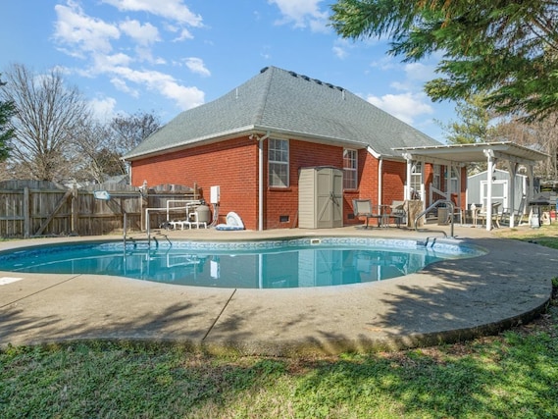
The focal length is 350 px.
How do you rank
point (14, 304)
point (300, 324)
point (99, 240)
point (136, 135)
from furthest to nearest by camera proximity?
point (136, 135) → point (99, 240) → point (14, 304) → point (300, 324)

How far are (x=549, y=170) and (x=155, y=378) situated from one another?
28510 millimetres

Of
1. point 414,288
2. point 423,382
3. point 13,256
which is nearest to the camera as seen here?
point 423,382

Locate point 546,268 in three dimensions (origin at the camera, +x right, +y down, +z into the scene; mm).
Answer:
(3922, 864, 5280)

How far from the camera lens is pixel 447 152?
526 inches

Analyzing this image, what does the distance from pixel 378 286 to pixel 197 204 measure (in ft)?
33.0

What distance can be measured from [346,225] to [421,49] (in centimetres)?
1040

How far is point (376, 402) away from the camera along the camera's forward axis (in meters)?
2.00

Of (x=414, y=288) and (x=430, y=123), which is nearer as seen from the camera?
(x=414, y=288)

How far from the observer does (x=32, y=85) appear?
2065 centimetres

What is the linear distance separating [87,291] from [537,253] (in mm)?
7506

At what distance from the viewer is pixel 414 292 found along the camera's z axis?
3.97 meters

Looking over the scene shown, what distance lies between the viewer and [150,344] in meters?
2.60

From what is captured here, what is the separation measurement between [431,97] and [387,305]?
11.2ft

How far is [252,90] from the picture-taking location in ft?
49.3

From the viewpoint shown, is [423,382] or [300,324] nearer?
[423,382]

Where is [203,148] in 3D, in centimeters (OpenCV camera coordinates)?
(-296, -238, 1360)

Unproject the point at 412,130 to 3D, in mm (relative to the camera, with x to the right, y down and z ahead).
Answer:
(7421, -4430, 19810)

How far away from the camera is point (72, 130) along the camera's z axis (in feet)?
73.5

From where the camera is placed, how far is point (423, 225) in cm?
1437

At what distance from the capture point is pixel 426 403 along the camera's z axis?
199 cm

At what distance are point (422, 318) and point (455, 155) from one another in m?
13.7

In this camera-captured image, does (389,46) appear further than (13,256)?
No
